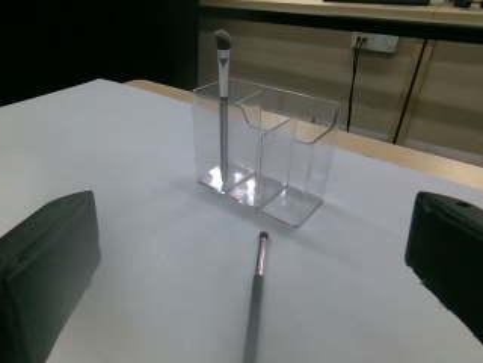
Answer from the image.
The true width of the organiser is 13.2 centimeters.
Looking through the camera, the organiser is about 30.3 centimeters away.
